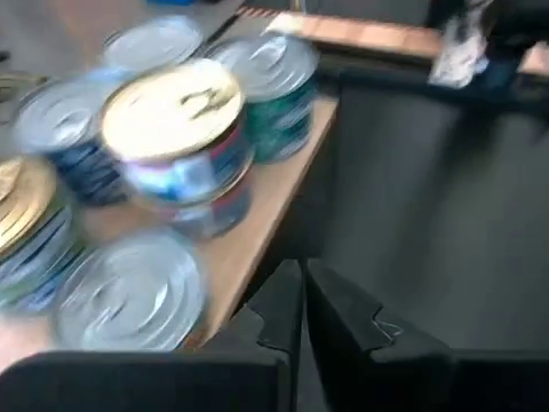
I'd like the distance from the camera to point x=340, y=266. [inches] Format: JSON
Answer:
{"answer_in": 15.7}
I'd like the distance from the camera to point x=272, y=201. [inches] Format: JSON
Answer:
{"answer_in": 10.7}
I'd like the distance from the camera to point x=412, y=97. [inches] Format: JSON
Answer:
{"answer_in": 21.8}
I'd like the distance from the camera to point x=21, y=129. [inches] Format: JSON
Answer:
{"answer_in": 9.7}
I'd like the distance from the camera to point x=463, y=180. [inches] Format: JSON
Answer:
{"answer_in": 17.9}
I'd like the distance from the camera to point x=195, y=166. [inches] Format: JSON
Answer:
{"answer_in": 8.1}
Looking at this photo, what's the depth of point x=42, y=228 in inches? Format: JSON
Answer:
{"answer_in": 7.9}
